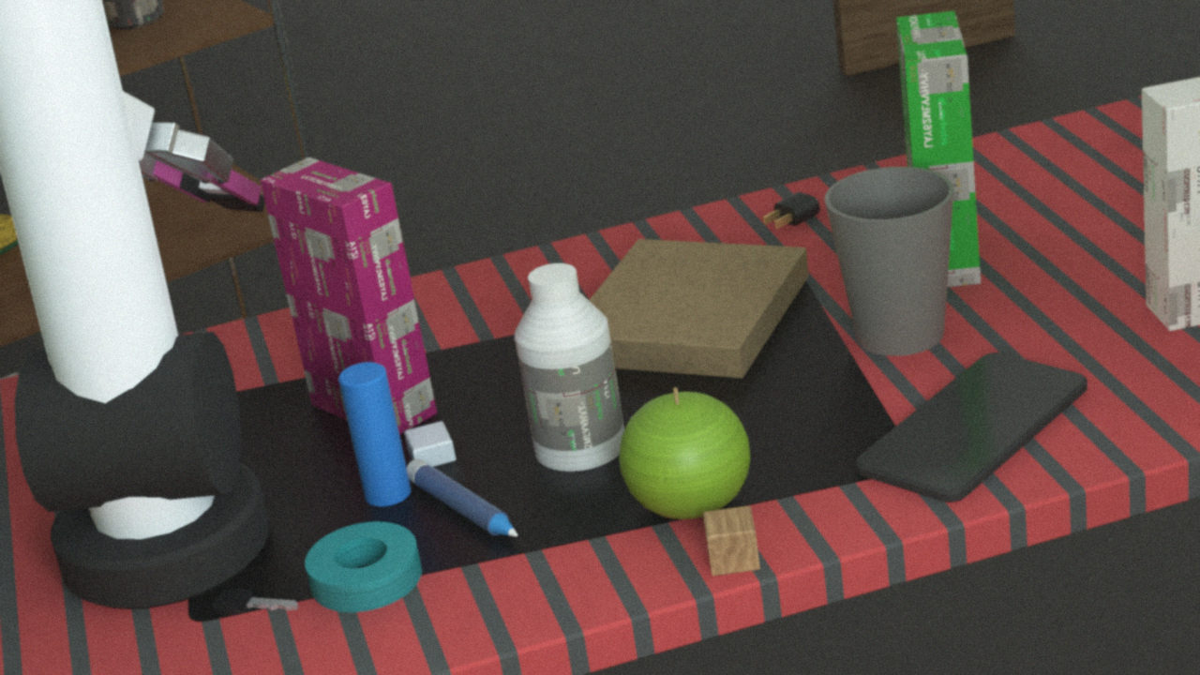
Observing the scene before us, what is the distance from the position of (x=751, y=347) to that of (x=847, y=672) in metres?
0.984

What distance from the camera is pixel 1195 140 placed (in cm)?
135.6

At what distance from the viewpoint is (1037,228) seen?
157.7 cm

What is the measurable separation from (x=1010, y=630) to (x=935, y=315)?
1032 millimetres

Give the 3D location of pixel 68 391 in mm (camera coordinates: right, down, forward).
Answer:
(-312, 32, 1258)

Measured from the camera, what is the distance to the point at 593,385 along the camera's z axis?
1.339 metres

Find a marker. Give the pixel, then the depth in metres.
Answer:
(459, 498), 1.326 metres

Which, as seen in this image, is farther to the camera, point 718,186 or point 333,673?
point 718,186

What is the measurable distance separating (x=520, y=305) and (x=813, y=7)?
2754mm

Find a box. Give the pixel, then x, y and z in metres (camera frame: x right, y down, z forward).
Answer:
[348, 284], at (-0.162, -0.034, 1.383)

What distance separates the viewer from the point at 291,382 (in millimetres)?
1523

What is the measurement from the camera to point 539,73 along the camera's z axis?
13.478 ft

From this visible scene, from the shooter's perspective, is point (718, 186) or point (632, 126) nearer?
point (718, 186)

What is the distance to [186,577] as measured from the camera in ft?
4.207

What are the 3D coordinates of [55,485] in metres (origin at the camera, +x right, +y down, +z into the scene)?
(-0.322, 0.087, 1.268)

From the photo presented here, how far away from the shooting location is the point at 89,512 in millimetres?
1331

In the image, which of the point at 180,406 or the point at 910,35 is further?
the point at 910,35

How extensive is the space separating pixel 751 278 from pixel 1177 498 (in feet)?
1.171

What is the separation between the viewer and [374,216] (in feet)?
4.494
